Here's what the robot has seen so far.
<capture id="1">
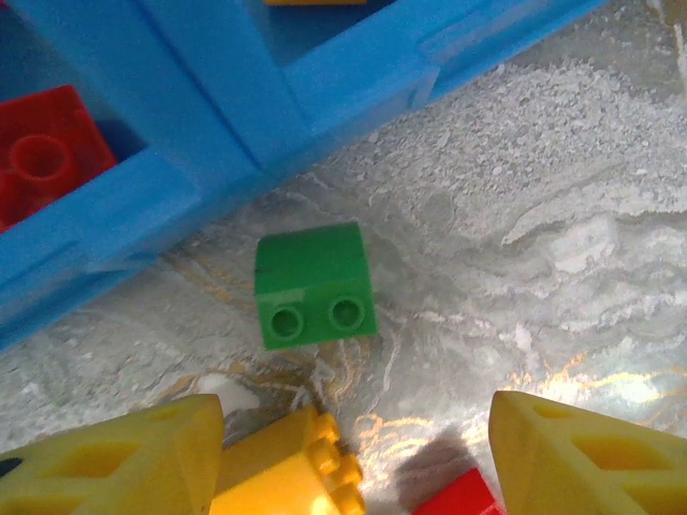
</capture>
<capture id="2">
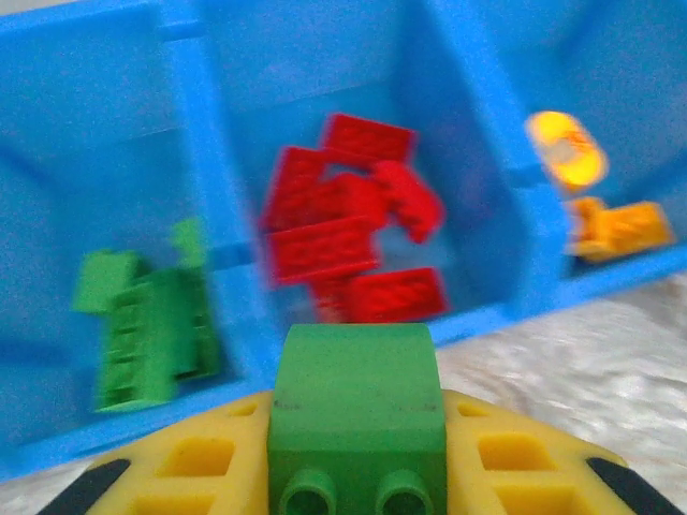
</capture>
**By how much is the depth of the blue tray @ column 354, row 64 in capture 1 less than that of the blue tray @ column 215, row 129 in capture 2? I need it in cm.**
13.3 centimetres

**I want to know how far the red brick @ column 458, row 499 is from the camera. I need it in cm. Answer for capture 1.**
13.2 centimetres

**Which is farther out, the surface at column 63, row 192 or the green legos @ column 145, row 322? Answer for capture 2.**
the surface at column 63, row 192

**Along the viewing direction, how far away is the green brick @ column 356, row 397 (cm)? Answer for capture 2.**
7.4 centimetres

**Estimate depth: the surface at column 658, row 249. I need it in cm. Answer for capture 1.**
14.1 centimetres

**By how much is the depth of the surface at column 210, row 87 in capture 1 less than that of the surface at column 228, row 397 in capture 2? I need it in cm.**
16.4 centimetres

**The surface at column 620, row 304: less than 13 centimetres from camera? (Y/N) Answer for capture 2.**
N

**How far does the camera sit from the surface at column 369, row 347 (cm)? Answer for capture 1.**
14.3 centimetres

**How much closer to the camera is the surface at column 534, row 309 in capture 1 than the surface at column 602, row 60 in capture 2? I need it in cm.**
17.8 centimetres

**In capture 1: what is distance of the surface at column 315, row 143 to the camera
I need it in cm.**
8.8 centimetres

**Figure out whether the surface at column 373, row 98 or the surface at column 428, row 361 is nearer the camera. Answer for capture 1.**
the surface at column 373, row 98

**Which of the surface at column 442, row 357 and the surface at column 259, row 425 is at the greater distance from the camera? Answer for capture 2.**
the surface at column 442, row 357

